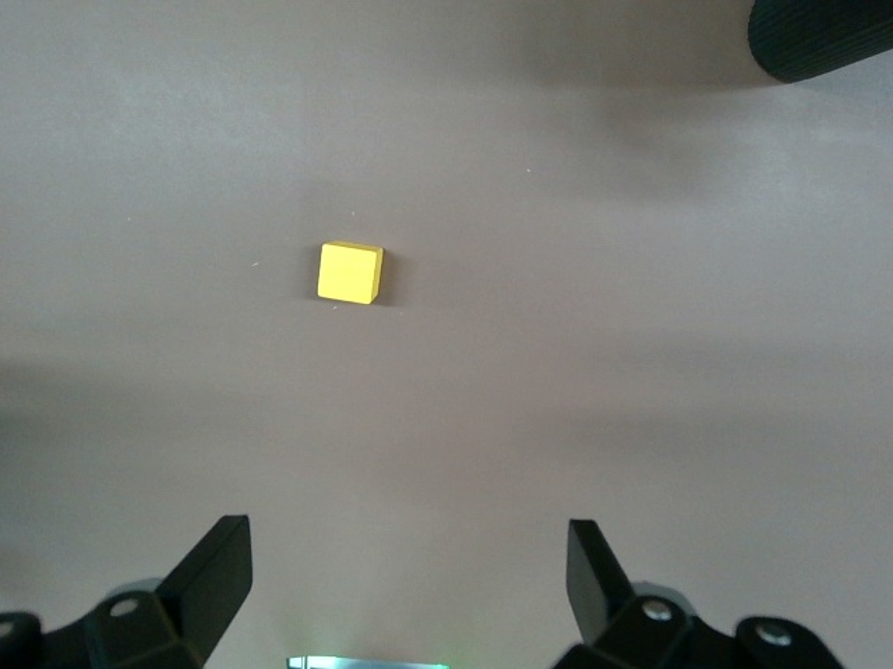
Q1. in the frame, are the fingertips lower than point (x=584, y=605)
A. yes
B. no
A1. B.

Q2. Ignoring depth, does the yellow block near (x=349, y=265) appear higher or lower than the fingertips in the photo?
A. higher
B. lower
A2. A.

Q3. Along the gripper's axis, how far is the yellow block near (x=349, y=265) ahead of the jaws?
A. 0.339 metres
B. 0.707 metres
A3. A.

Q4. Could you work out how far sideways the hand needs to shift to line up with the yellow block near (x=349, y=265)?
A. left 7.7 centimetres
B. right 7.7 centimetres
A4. A.

